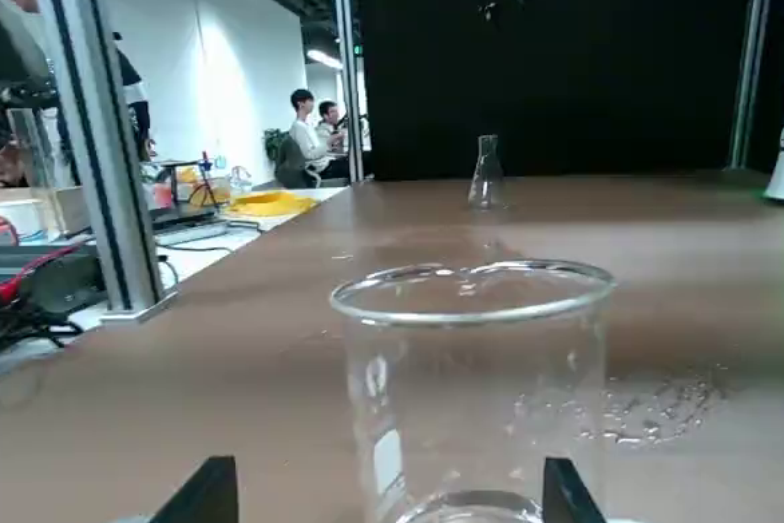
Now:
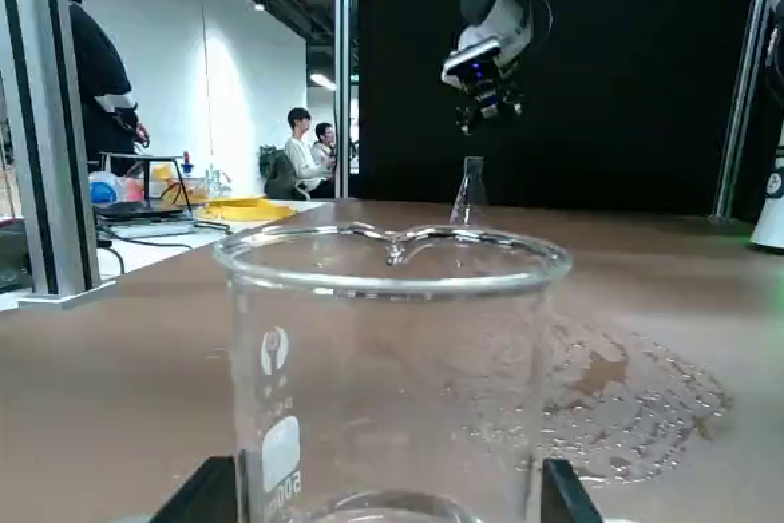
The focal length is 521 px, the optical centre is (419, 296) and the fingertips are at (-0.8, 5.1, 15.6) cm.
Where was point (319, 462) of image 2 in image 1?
[419, 468]
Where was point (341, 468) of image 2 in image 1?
[438, 472]
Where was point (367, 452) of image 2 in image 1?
[458, 458]
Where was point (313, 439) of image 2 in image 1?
[413, 449]
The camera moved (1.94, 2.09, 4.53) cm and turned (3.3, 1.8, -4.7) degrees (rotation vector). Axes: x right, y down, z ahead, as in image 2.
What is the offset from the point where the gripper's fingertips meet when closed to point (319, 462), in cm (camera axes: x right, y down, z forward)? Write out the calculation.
Match in image 1: (419, 468)
Lens distortion: small
Without the rotation = (419, 468) rotated by (-3.3, -1.8, 4.7) degrees = (387, 501)
Shift in x = 387 - 319 = 68 px
Pixels from centre = 387 - 419 = -32 px
Depth = (focal length * move right - pixels from centre * move ahead) / shift = (521 * 1.94 - (-32) * 4.53) / 68 = (1010.74 - (-144.96)) / 68 = 1155.7 / 68 = 17.0 cm
Right of the camera = (x - centre x) * depth / focal length = (319 - 419) * 17.0 / 521 = -3.3 cm
Down from the camera = (y - centre y) * depth / focal length = (462 - 296) * 17.0 / 521 = 5.4 cm
Offset = (right, down, depth) - fingertips = (-3.3, 5.4, 17.0) - (-0.8, 5.1, 15.6) = (-2.5, 0.3, 1.4) cm
Would the fingertips close on that exact spot? maybe
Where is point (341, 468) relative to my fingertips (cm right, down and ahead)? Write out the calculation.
Match in image 1: (438, 472)
Lens distortion: small
Without the rotation = (438, 472) rotated by (-3.3, -1.8, 4.7) degrees = (406, 506)
Shift in x = 406 - 341 = 65 px
Pixels from centre = 406 - 419 = -13 px
Depth = (focal length * move right - pixels from centre * move ahead) / shift = (521 * 1.94 - (-13) * 4.53) / 65 = (1010.74 - (-58.89)) / 65 = 1069.63 / 65 = 16.5 cm
Right of the camera = (x - centre x) * depth / focal length = (341 - 419) * 16.5 / 521 = -2.5 cm
Down from the camera = (y - centre y) * depth / focal length = (468 - 296) * 16.5 / 521 = 5.4 cm
Offset = (right, down, depth) - fingertips = (-2.5, 5.4, 16.5) - (-0.8, 5.1, 15.6) = (-1.7, 0.3, 0.9) cm
Would the fingertips close on that exact spot? maybe
